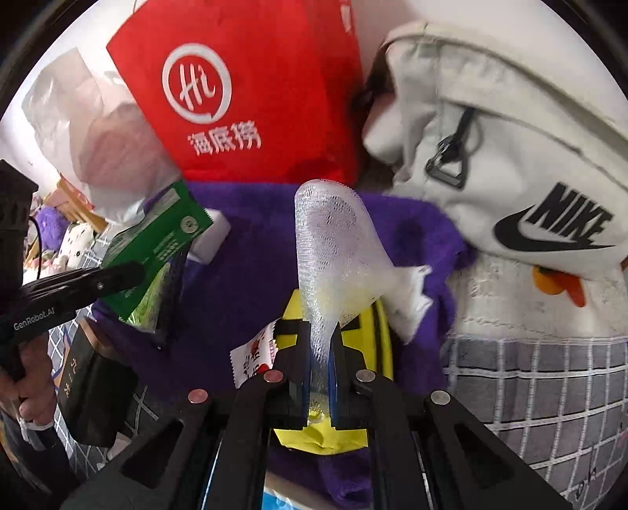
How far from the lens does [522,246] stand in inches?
5.70

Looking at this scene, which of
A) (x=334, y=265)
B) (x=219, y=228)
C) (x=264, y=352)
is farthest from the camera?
(x=219, y=228)

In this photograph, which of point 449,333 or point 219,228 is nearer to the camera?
point 449,333

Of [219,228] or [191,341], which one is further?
[219,228]

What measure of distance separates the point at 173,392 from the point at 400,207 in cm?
24.5

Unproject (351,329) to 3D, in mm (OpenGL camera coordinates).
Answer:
(20, -38, -142)

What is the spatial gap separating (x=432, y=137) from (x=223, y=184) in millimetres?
214

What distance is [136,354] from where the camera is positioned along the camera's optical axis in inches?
6.67

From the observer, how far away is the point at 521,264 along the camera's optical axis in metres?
0.168

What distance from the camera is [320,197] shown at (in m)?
0.120

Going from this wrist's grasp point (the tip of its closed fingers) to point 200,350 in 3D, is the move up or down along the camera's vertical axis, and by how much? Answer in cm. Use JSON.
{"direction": "down", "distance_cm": 3.4}

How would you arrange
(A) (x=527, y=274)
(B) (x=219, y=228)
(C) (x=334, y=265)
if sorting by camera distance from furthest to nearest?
(B) (x=219, y=228), (A) (x=527, y=274), (C) (x=334, y=265)

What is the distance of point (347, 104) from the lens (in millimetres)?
173

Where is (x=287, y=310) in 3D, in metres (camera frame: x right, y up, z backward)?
(-0.022, -0.029, -0.160)

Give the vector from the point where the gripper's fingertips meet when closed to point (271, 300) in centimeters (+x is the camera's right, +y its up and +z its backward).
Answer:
(-4.0, 0.9, -6.3)

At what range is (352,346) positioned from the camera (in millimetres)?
136

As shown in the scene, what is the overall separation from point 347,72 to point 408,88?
63 mm

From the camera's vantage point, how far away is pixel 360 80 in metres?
0.182

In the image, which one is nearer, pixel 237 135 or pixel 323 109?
pixel 323 109

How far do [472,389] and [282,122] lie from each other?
9.62 inches

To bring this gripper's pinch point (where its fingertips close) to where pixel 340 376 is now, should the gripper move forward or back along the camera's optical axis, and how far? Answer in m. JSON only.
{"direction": "back", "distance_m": 0.051}

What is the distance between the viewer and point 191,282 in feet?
0.724

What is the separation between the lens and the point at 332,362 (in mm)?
87

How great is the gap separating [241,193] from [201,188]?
6.5 cm

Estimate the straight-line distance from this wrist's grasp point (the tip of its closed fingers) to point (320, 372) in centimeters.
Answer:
3.0

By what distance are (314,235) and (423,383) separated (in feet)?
0.331

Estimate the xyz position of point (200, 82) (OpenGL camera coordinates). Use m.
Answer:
(-0.100, 0.156, -0.141)
